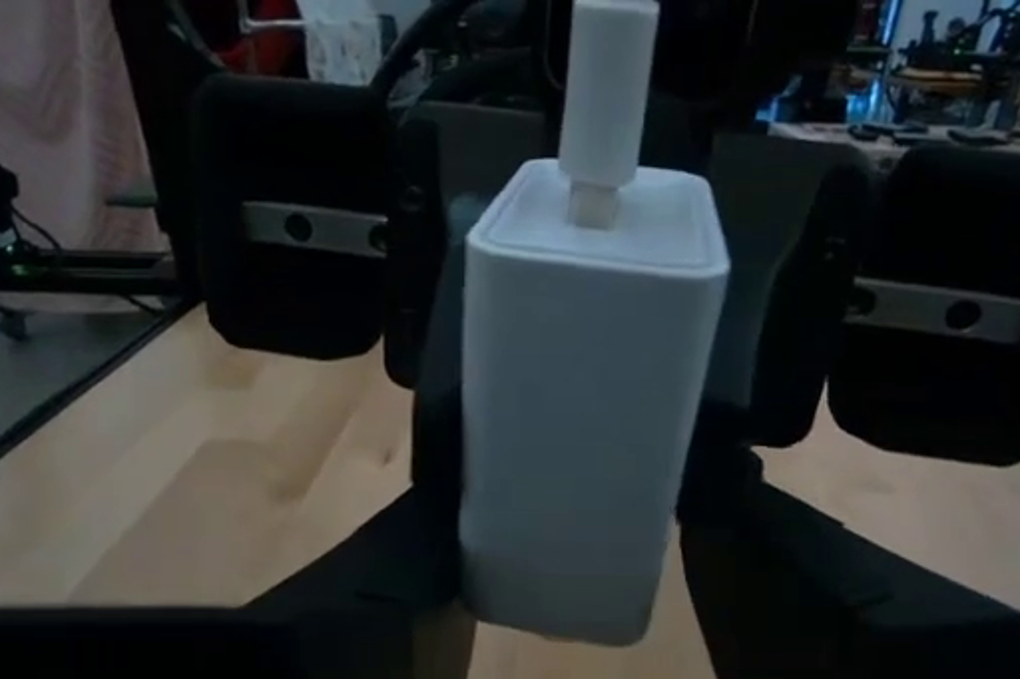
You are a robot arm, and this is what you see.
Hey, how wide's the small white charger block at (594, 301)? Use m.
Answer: That'd be about 0.025 meters.
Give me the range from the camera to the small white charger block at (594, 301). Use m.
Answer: Around 0.065 meters.
